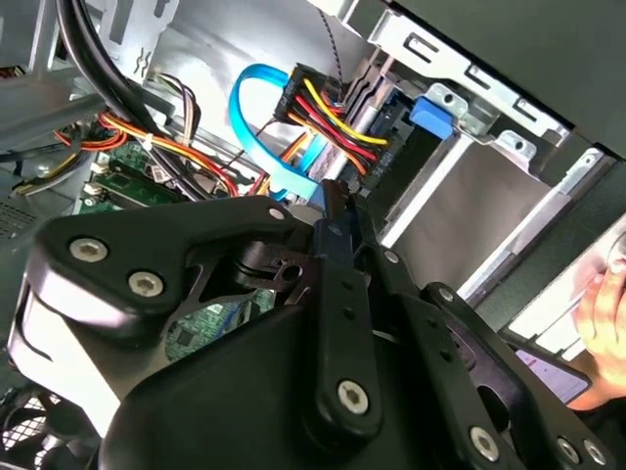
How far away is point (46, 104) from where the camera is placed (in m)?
0.213

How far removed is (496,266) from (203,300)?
130mm

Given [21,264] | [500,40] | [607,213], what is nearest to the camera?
[500,40]

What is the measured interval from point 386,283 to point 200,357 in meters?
0.060

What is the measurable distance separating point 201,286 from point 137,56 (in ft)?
0.651

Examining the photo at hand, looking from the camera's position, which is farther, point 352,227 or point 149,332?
point 352,227

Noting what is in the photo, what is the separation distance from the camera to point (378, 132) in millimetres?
164

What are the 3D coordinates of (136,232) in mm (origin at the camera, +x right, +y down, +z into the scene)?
(-37, 0, 80)

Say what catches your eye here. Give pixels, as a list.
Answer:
- light blue cable [284, 177]

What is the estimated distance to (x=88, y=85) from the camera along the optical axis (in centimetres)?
24.8

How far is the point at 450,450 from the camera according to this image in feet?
0.207

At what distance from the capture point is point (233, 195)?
25.3 centimetres

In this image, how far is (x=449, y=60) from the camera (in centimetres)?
13.0

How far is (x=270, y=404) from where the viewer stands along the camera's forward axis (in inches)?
2.55

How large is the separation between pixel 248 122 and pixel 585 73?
0.233 m

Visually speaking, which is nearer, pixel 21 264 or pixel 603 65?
pixel 603 65

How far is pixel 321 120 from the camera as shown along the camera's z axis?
157 mm

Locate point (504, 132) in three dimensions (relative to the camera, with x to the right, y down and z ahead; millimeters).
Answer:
(76, -39, 151)
